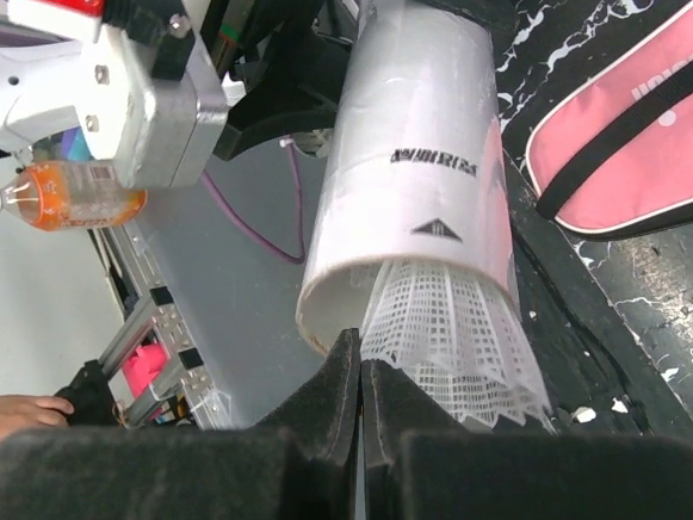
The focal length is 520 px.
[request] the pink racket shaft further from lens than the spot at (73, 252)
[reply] can't see any pink racket shaft
